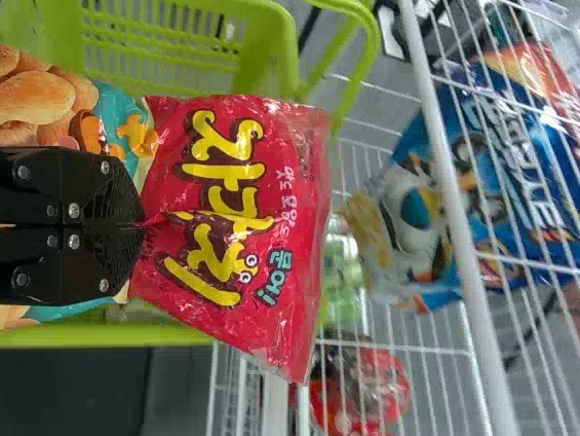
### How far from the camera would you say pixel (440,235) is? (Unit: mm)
459 mm

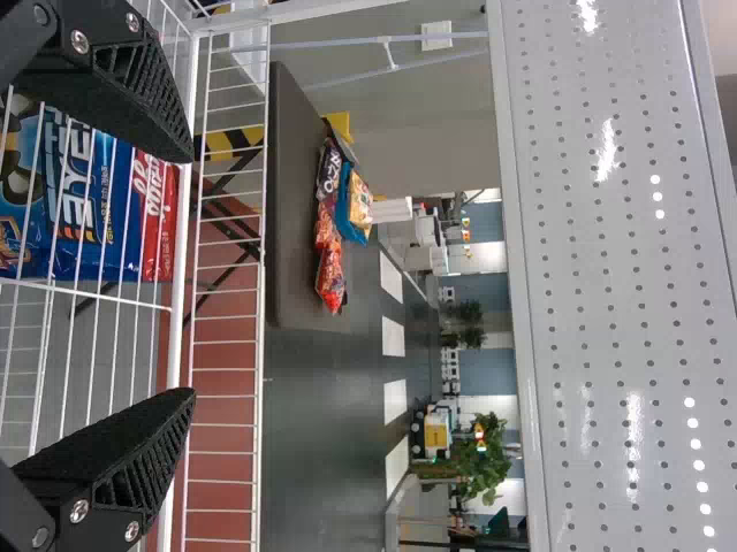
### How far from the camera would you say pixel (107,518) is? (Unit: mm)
106 mm

